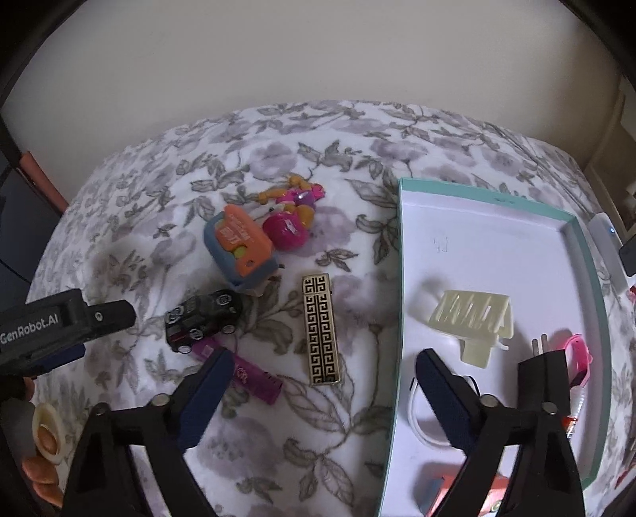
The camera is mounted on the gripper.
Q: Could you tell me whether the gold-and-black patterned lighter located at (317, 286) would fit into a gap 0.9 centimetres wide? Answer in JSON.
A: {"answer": false}
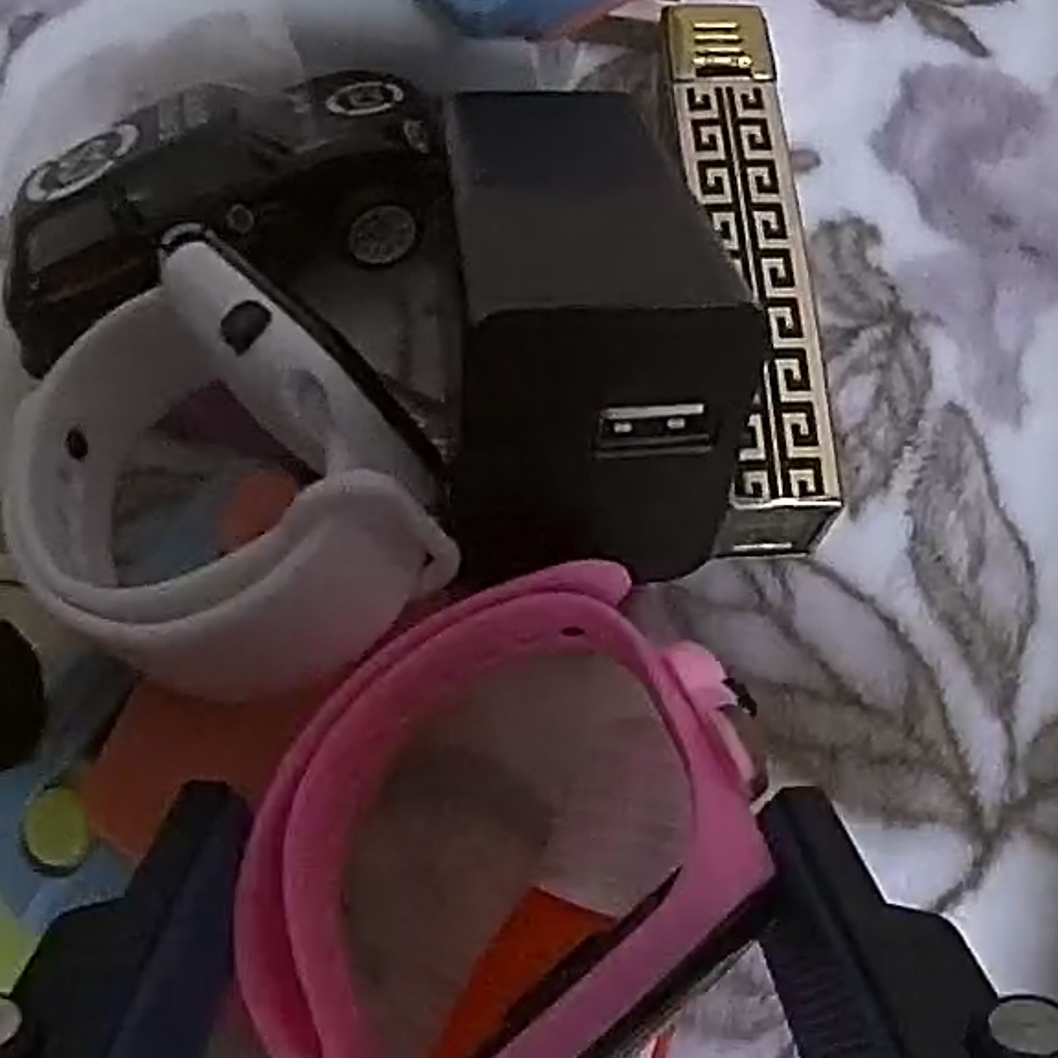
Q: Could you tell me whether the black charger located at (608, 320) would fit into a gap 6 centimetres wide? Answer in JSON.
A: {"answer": true}
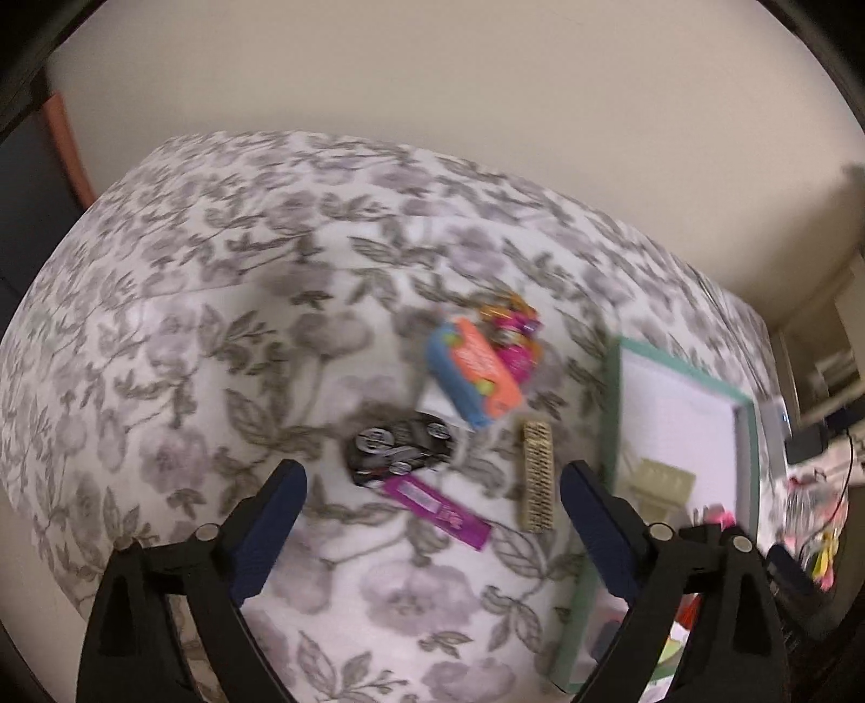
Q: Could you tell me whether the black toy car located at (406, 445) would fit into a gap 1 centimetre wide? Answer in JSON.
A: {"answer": false}
